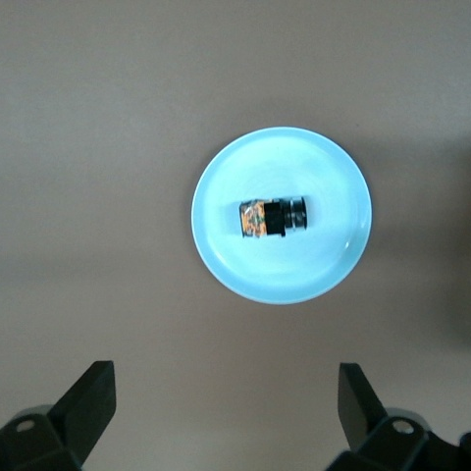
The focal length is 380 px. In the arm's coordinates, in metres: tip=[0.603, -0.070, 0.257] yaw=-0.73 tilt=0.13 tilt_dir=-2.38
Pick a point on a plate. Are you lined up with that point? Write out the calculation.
Plate: at (228, 261)
Where the gripper would land: (243, 245)
Error right in the picture ≈ -0.017 m
Error up in the picture ≈ -0.017 m
Picture right, in the arm's axes = (cos(yaw), sin(yaw)) = (cos(-0.73), sin(-0.73)) = (0.745, -0.667)
Picture up, in the arm's axes = (-sin(yaw), cos(yaw)) = (0.667, 0.745)
Move = error right × picture right + error up × picture up = -0.017 × (0.745, -0.667) + (-0.017) × (0.667, 0.745) = (-0.024, -0.001) m
Target = tip + move = (0.603, -0.070) + (-0.024, -0.001) = (0.579, -0.071) m
Distance to move = √((-0.024)² + (-0.001)²) = 0.024 m
Lined up (within 0.02 m)? 0.024 ≥ 0.02, so no
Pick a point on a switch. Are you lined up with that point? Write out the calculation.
Switch: at (274, 217)
Where the gripper would land: (243, 245)
Error right in the picture ≈ 0.033 m
Error up in the picture ≈ 0.035 m
Picture right, in the arm's axes = (cos(yaw), sin(yaw)) = (cos(-0.73), sin(-0.73)) = (0.745, -0.667)
Picture up, in the arm's axes = (-sin(yaw), cos(yaw)) = (0.667, 0.745)
Move = error right × picture right + error up × picture up = 0.033 × (0.745, -0.667) + 0.035 × (0.667, 0.745) = (0.048, 0.004) m
Target = tip + move = (0.603, -0.070) + (0.048, 0.004) = (0.651, -0.066) m
Distance to move = √(0.048² + 0.004²) = 0.048 m
Lined up (within 0.02 m)? 0.048 ≥ 0.02, so no
